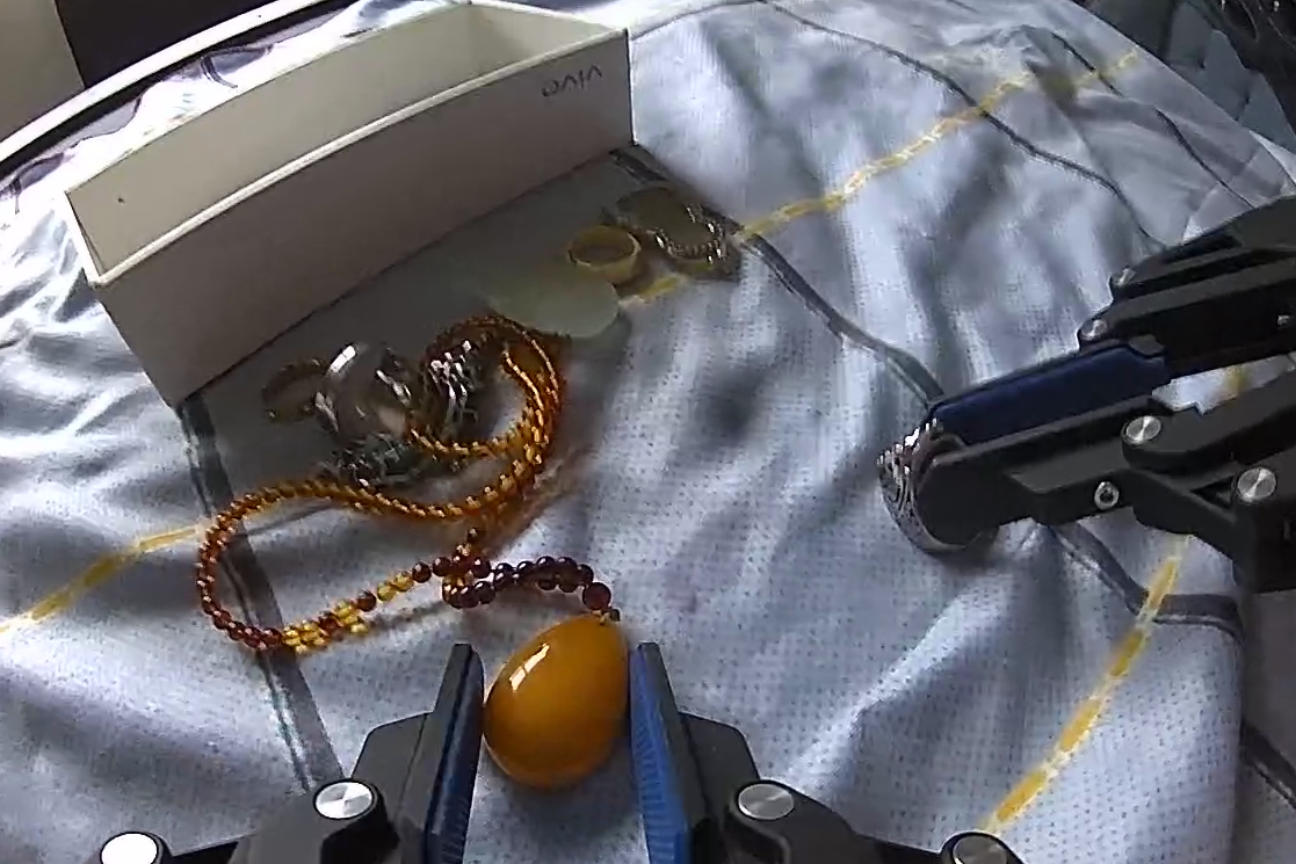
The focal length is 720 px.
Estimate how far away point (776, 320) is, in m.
0.180
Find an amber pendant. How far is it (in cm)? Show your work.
Location: (556, 701)
Edge pixels: (555, 624), (555, 788)
Size in the image = 788 - 624 = 164 px
Physical size ≈ 2.8 cm
Depth = focal length · physical size / size in the image = 720 · 2.8 / 164 = 12.3 cm
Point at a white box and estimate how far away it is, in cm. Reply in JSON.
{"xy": [260, 209], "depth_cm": 16.4}
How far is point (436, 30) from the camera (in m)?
0.249
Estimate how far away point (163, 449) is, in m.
0.171
